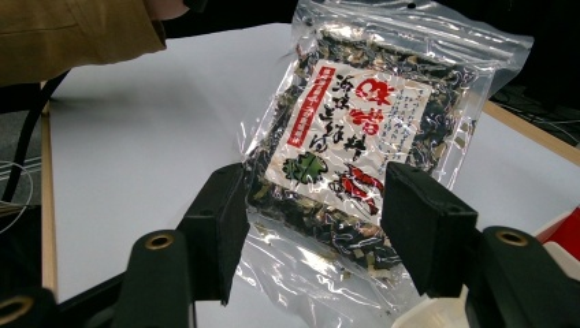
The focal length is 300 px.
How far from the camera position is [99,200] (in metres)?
0.267

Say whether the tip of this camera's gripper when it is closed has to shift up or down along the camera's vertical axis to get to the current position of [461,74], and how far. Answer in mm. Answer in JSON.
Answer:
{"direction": "up", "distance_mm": 72}

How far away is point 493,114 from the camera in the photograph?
1.425ft

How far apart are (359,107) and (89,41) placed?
10.68 inches

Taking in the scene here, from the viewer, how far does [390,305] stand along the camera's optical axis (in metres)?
0.206

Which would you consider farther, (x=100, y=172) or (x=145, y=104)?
(x=145, y=104)

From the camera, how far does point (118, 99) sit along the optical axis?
0.380 m

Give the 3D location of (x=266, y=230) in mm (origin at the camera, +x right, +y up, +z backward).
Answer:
(-19, -54, -240)

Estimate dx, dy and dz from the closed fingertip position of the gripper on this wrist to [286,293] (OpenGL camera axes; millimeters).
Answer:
(-11, -88, -104)

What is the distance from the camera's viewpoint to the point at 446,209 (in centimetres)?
6.8

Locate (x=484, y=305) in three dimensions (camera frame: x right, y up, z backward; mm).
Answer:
(40, -29, -61)

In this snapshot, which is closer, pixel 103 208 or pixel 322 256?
pixel 322 256

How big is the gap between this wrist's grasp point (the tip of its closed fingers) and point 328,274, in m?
0.134

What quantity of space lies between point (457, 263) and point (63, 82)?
497 mm

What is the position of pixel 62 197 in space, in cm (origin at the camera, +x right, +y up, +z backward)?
(-20.6, -3.0, -26.8)

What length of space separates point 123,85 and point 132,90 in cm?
2.1

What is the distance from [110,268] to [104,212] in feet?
0.187

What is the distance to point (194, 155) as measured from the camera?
31.5 centimetres

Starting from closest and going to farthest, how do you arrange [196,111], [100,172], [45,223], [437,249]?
1. [437,249]
2. [45,223]
3. [100,172]
4. [196,111]

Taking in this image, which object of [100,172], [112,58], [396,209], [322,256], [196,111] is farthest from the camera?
[196,111]

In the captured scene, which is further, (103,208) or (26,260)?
(26,260)

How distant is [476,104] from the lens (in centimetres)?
20.9

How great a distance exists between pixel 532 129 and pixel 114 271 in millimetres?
530

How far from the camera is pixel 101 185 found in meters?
0.280

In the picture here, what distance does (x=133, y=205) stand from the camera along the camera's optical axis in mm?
265

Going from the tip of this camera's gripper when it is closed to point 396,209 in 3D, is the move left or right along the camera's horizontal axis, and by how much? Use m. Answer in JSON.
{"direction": "right", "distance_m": 0.023}

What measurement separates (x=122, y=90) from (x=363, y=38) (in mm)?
321
